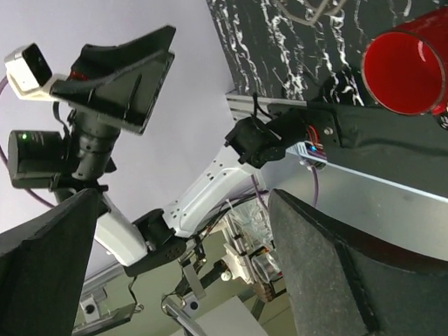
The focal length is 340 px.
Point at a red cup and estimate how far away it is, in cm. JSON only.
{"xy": [412, 64], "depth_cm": 36.6}
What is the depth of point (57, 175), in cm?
41.9
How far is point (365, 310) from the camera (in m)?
0.068
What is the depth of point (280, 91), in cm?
68.8
